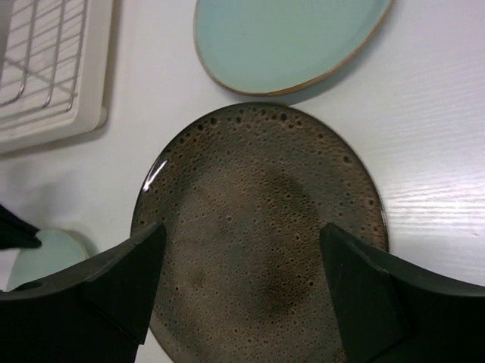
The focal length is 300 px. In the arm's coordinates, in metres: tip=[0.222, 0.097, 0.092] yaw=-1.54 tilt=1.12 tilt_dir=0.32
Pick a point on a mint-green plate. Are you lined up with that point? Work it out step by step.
Mint-green plate: at (260, 47)
Spot straight below the gripper: (308, 233)
Error right in the picture: about -0.040 m
Error up in the picture: about 0.178 m
Picture right, in the arm's axes = (cos(yaw), sin(yaw)) = (cos(-1.54), sin(-1.54)) = (0.031, -1.000)
Picture up, in the arm's axes = (-sin(yaw), cos(yaw)) = (1.000, 0.031)
Move = error right * picture right + error up * picture up = -0.040 * (0.031, -1.000) + 0.178 * (1.000, 0.031) = (0.177, 0.046) m
Goal = tip + move = (0.222, 0.097) + (0.177, 0.046) = (0.399, 0.143) m
Distance to move = sqrt(0.177^2 + 0.046^2) = 0.183 m
Lined up (within 0.02 m)? 0.183 >= 0.02, so no
